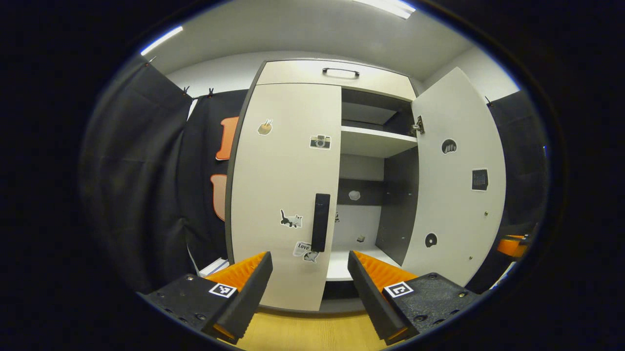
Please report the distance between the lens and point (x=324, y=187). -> approximately 35.2 centimeters
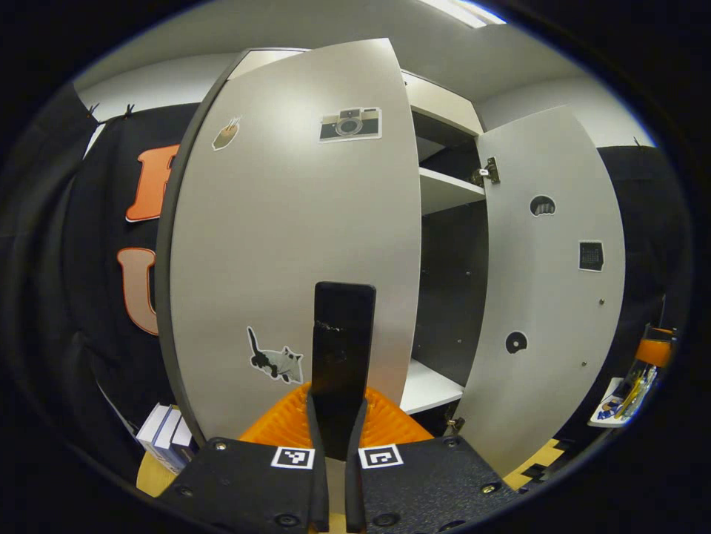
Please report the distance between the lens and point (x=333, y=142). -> approximately 17.5 centimeters
